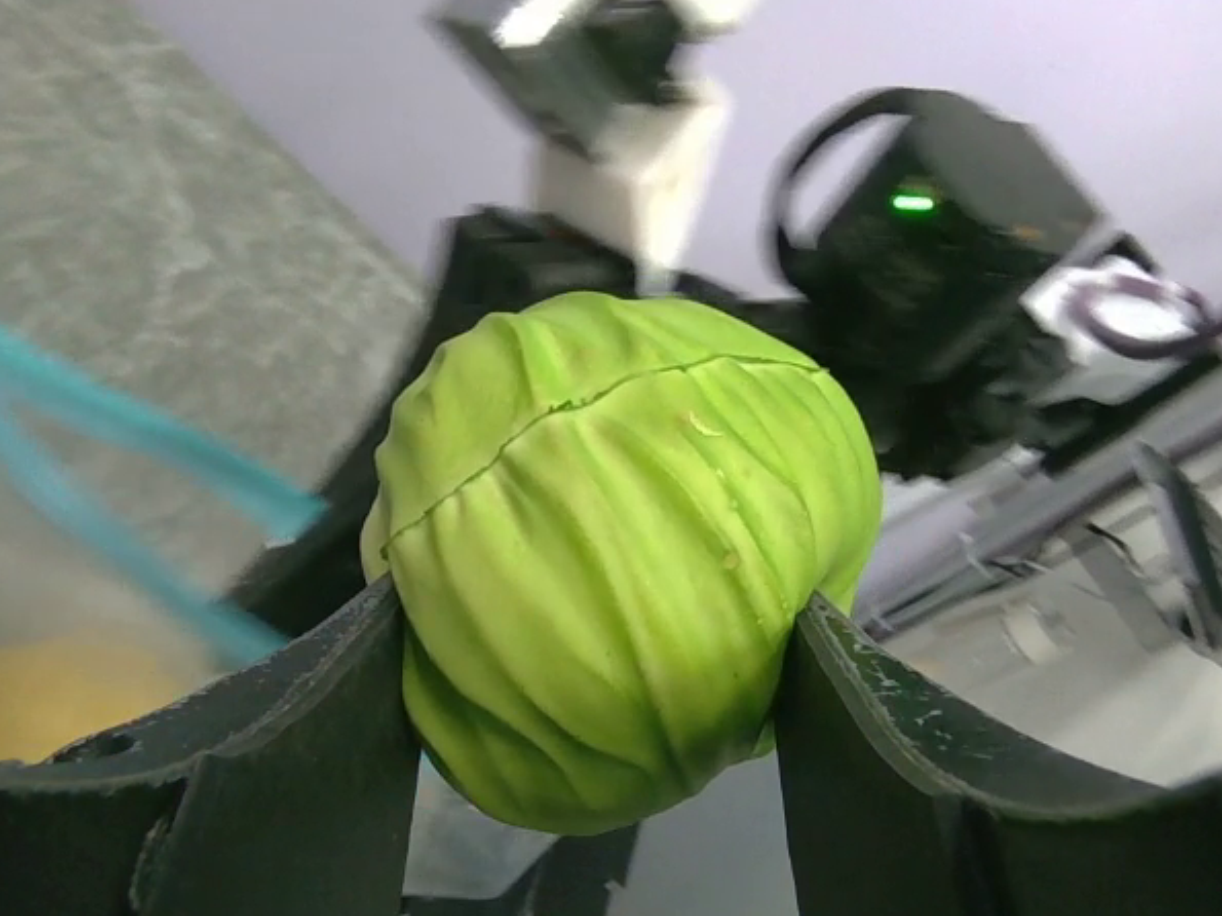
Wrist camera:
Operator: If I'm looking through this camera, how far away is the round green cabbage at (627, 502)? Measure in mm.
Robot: 110 mm, roughly.
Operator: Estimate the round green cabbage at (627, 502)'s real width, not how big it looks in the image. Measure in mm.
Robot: That'd be about 61 mm.
